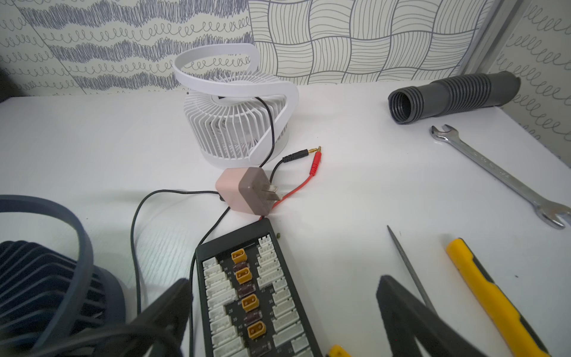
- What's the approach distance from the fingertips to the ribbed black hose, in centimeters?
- Approx. 22.9 centimeters.
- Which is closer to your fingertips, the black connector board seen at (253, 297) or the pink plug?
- The black connector board.
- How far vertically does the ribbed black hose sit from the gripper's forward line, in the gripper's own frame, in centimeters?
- Up 5.6 centimeters.
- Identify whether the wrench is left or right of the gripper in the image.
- Right.
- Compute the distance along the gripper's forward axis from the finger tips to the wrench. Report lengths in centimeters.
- Approx. 14.1 centimeters.
